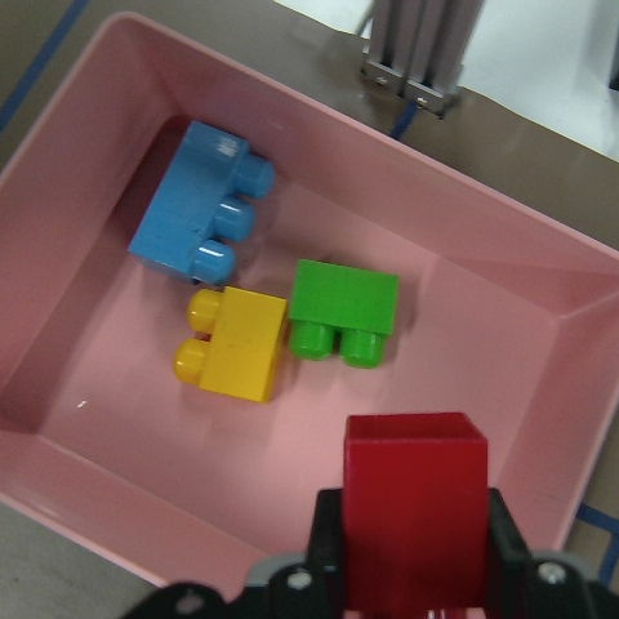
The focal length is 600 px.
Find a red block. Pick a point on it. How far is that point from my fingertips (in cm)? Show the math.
Where the fingertips would meet: at (407, 525), depth ≈ 16.0 cm
Red block: at (414, 495), depth ≈ 13.3 cm
Forward = object depth - fingertip depth = 13.3 - 16.0 = -2.7 cm
Right of the fingertips ≈ 0.0 cm
Down from the fingertips ≈ -1.6 cm
Total distance = √(forward² + right² + down²) = √((-2.7)² + 0.0² + (-1.6)²) = 3.1 cm
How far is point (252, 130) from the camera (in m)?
0.372
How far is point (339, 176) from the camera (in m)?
0.374
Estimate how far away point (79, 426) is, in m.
0.372
